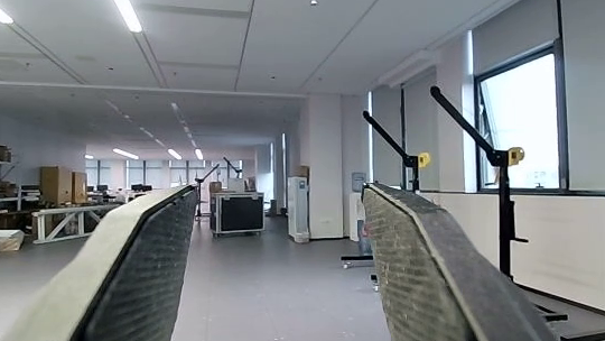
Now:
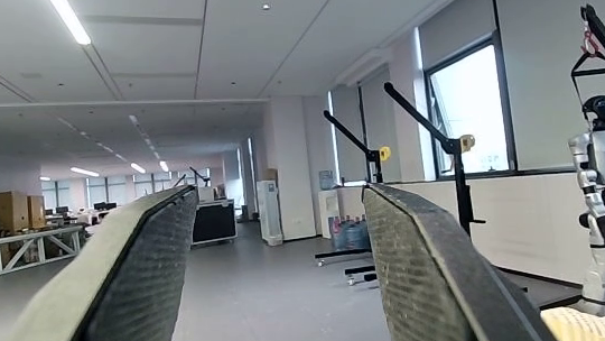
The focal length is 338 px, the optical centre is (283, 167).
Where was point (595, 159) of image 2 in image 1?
out of view
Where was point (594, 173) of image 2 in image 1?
out of view
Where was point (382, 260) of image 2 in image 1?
on the gripper
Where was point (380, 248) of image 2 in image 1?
on the gripper
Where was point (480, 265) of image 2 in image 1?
on the gripper
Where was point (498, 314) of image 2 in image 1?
on the gripper
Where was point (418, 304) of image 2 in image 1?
on the gripper
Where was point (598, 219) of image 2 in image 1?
out of view
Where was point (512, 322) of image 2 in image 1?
on the gripper
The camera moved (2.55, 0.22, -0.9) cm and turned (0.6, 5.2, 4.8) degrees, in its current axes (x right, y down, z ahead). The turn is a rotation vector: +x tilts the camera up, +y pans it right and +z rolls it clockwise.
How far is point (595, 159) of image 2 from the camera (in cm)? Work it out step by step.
Match in image 1: out of view, so can't triangulate
Estimated depth ~ 175.1 cm
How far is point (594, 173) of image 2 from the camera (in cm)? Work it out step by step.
Match in image 1: out of view, so can't triangulate
Estimated depth ~ 175.3 cm
